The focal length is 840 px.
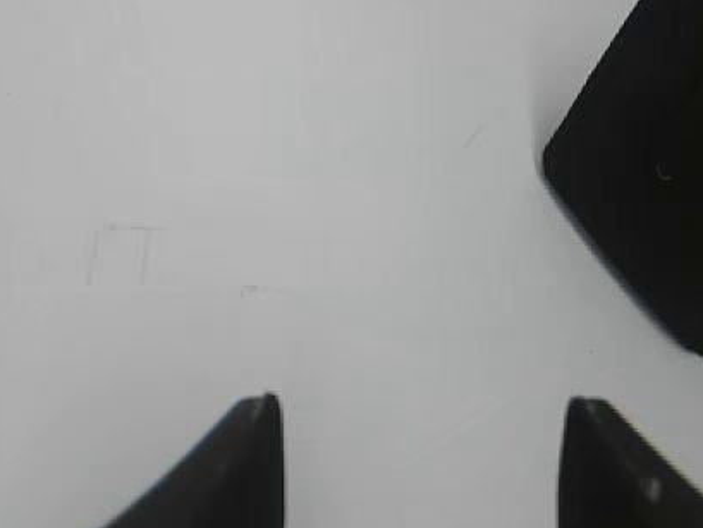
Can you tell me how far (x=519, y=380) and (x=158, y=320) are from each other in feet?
0.601

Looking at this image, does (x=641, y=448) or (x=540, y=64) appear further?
(x=540, y=64)

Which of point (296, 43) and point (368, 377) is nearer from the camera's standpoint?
point (368, 377)

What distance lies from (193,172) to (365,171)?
101mm

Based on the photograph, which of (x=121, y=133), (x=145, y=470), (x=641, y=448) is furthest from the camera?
(x=121, y=133)

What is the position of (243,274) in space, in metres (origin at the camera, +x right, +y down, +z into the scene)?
(-0.057, 0.005, 0.454)

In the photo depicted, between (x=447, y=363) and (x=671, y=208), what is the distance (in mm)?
139

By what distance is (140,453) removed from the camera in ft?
1.265

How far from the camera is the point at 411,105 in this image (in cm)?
55.6

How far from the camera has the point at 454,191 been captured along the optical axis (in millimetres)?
506

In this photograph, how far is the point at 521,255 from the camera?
477 mm

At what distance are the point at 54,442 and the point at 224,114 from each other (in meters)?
0.233

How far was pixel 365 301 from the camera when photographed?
44.8cm

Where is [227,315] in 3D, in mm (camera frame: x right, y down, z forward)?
(-63, 26, 436)

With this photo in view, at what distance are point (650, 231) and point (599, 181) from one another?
44mm

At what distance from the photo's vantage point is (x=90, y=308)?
1.423 ft

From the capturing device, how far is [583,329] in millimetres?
445

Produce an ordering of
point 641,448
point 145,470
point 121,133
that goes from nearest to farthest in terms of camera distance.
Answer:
point 641,448
point 145,470
point 121,133

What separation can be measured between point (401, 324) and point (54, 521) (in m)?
0.182

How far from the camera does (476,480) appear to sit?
38.6 cm

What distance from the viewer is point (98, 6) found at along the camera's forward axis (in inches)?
23.55

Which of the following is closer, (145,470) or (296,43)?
(145,470)

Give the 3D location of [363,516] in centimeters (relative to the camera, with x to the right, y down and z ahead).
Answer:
(0.6, 11.0, 37.3)
